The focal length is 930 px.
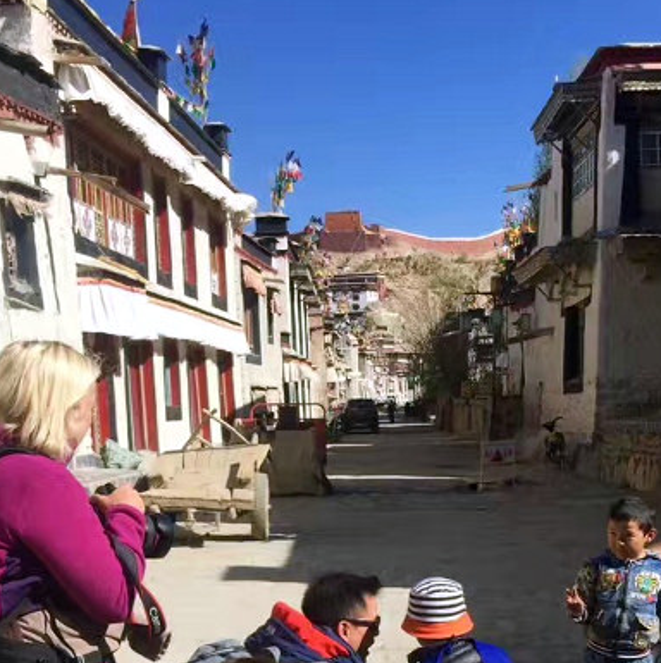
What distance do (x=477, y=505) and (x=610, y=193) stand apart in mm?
7383

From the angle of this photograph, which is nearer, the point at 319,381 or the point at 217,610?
the point at 217,610

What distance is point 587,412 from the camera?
19.1 metres

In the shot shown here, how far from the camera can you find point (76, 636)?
233 cm

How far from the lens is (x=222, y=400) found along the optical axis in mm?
21066

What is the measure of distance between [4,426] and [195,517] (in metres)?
9.42

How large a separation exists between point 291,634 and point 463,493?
531 inches

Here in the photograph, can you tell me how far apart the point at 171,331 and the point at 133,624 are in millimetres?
13152

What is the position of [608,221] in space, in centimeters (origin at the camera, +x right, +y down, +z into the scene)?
(540, -213, 1805)

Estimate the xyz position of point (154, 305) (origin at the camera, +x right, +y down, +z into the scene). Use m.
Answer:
(-2.82, -0.41, 14.86)

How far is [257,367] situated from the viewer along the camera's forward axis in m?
26.7

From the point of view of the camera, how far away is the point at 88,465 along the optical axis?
11.7 metres

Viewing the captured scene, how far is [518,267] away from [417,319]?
164 ft

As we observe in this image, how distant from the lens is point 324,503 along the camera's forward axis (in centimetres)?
1465

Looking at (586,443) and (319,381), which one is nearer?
(586,443)

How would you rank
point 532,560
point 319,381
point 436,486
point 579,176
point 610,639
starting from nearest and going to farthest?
1. point 610,639
2. point 532,560
3. point 436,486
4. point 579,176
5. point 319,381

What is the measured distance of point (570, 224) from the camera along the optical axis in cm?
2094

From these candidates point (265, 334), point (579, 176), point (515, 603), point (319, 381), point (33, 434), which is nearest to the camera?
point (33, 434)

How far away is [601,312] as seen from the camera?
1837cm

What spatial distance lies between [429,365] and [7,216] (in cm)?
3670

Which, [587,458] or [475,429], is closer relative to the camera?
[587,458]

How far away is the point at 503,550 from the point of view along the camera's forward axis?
380 inches

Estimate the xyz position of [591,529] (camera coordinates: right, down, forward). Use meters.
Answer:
(3.09, 2.35, 10.95)
